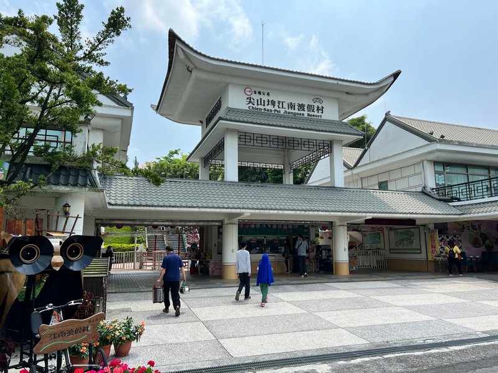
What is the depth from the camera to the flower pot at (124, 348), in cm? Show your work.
Edges: (113, 346), (131, 346)
True size across the line of sight ≈ 27.8 cm
Size in the image = 131 − 113 = 18 px
Focal length ≈ 370 px
Depth = focal length × true size / size in the image = 370 × 27.8 / 18 = 571.4 cm
